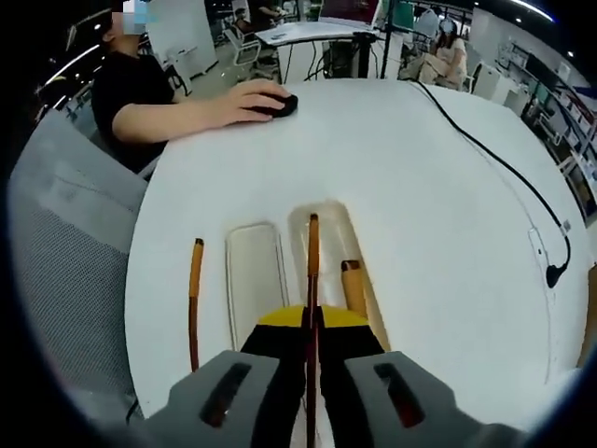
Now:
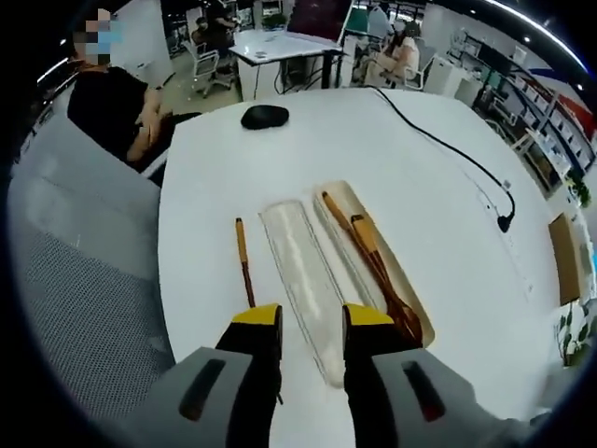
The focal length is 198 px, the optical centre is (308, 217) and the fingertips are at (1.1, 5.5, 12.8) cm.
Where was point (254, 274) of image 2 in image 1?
[201, 312]
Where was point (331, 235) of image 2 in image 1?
[302, 277]
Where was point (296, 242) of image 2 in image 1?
[258, 282]
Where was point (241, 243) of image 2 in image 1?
[194, 272]
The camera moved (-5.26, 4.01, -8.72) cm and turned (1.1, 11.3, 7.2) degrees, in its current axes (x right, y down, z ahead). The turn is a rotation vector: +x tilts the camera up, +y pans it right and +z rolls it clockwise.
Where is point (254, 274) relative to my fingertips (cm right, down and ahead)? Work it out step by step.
Match in image 1: (201, 312)
Lens distortion: too large to triangulate
Depth by eye ≈ 21.6 cm
Right of the camera ≈ -6.3 cm
Down from the camera ≈ 6.6 cm
Offset = (right, down, depth) − fingertips = (-6.3, 6.6, 21.6) − (1.1, 5.5, 12.8) = (-7.4, 1.1, 8.8) cm
Would the fingertips close on that exact spot? no
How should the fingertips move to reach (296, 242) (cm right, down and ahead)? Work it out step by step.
Match in image 1: (258, 282)
Lens distortion: small
Without the rotation = (258, 282) rotated by (-1.1, -11.3, -7.2) degrees = (223, 300)
Parallax in x = 223 − 296 = -73 px
Pixels from centre = 223 − 308 = -85 px
Depth = (focal length × move right − pixels from centre × move ahead) / parallax = (198 × (-5.26) − (-85) × (-8.72)) / (-73) = (-1041.48 − 741.2) / (-73) = -1782.68 / (-73) = 24.4 cm
Right of the camera = (x − centre x) × depth / focal length = (296 − 308) × 24.4 / 198 = -1.5 cm
Down from the camera = (y − centre y) × depth / focal length = (242 − 217) × 24.4 / 198 = 3.1 cm
Offset = (right, down, depth) − fingertips = (-1.5, 3.1, 24.4) − (1.1, 5.5, 12.8) = (-2.6, -2.4, 11.6) cm
Would the fingertips close on that exact spot? no
